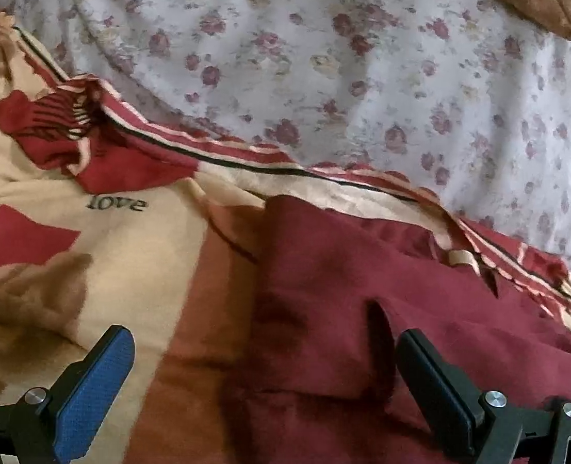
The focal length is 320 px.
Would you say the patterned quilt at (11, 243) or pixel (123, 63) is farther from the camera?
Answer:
Pixel (123, 63)
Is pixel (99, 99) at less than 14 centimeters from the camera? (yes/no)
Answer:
No
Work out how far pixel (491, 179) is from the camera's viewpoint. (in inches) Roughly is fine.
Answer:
Around 12 inches
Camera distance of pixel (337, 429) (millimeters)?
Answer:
Around 135 millimeters
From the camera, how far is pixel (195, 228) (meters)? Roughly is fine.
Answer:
Around 0.23 meters
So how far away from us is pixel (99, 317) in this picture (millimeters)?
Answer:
Around 146 millimeters
